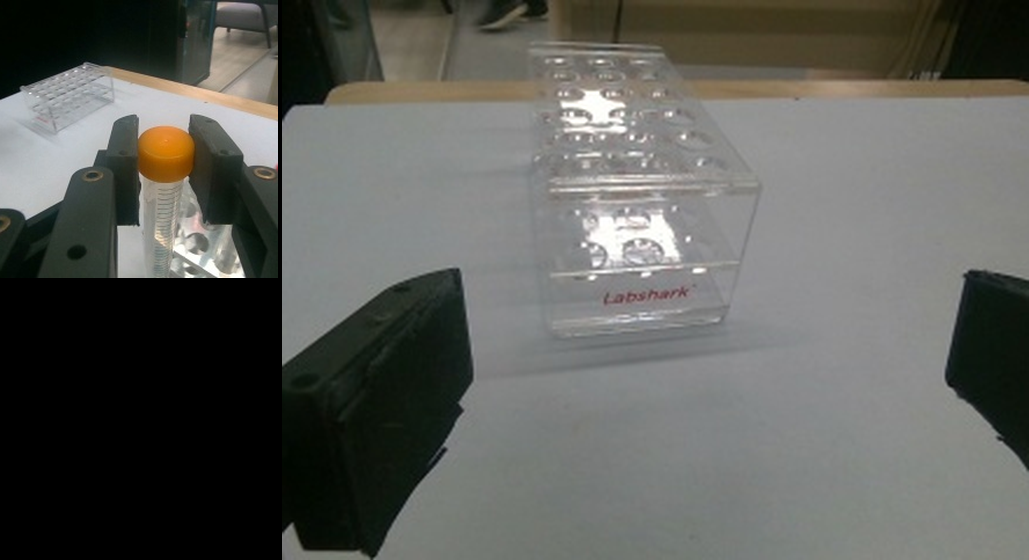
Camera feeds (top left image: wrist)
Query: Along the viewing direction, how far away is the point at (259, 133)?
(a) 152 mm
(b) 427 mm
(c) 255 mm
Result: b
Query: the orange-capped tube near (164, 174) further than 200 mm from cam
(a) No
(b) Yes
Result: a
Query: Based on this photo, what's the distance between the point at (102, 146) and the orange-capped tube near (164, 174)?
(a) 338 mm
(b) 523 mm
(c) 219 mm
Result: a
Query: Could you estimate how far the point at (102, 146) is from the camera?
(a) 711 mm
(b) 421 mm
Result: b
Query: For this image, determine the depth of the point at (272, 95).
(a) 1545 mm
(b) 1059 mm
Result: a
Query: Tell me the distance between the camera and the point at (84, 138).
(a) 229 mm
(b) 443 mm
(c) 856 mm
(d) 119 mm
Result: b
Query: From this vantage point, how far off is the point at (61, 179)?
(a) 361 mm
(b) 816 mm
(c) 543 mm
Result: a
